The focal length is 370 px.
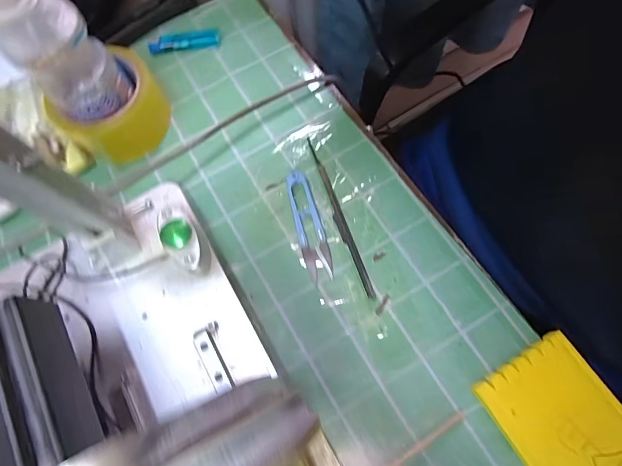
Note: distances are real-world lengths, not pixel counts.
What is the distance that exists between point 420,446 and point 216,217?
0.25 m

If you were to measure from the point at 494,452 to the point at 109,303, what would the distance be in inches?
12.49

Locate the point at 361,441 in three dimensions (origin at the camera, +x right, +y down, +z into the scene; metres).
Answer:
(0.038, 0.155, 0.278)

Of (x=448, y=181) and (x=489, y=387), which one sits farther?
(x=448, y=181)

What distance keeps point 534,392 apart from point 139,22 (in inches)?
20.21

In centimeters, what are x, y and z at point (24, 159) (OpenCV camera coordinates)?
(-15.8, -4.0, 20.6)

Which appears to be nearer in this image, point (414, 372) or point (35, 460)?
point (35, 460)

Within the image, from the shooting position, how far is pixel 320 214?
0.34 meters

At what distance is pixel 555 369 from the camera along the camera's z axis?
273 millimetres

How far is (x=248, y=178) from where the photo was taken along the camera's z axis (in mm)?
355

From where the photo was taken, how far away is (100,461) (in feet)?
0.33

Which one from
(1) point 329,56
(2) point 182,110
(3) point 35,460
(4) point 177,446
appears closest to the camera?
(4) point 177,446

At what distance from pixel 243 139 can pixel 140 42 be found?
0.18 meters

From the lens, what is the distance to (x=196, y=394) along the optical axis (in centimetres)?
27.1

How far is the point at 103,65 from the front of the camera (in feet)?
1.03

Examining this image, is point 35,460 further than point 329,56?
No

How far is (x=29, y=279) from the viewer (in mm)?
305

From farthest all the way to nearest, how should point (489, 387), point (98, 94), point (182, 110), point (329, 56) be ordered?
point (329, 56)
point (182, 110)
point (98, 94)
point (489, 387)

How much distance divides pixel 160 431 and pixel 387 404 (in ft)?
0.69

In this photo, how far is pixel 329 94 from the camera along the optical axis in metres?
0.38

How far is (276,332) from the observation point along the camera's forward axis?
30.9 cm

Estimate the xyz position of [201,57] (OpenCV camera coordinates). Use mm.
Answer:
(-120, -192, 408)

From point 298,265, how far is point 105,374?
171 millimetres
